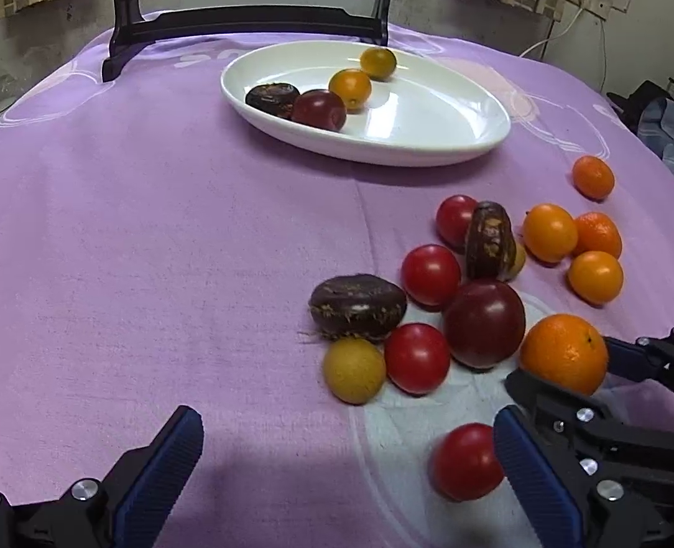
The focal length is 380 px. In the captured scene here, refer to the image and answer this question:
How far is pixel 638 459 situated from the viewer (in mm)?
91

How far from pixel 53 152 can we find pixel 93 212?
11.4 cm

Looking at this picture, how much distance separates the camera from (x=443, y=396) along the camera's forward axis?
0.16 m

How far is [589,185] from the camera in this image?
0.29 metres

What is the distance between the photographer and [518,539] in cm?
11.6

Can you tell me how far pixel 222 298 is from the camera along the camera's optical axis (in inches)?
7.09

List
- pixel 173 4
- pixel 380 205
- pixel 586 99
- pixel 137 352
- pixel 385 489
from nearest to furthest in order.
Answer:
pixel 385 489 < pixel 137 352 < pixel 380 205 < pixel 586 99 < pixel 173 4

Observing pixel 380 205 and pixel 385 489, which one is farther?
pixel 380 205

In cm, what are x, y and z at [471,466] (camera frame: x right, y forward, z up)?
(4.8, 11.8, -6.8)

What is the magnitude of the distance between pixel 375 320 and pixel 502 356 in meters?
0.06

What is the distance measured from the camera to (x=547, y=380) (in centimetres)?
14.2

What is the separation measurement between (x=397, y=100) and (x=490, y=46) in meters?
0.95

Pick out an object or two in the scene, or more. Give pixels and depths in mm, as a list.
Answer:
- dark wooden screen stand (253, 17): 412 mm
- round table (104, 246): 192 mm
- red tomato (467, 461): 119 mm

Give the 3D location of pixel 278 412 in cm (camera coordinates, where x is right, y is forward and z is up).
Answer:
(-2.4, 14.7, -5.6)

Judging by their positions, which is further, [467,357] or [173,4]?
[173,4]

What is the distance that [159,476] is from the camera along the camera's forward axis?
78 millimetres

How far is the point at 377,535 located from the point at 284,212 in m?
0.18

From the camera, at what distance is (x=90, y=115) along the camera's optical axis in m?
0.29
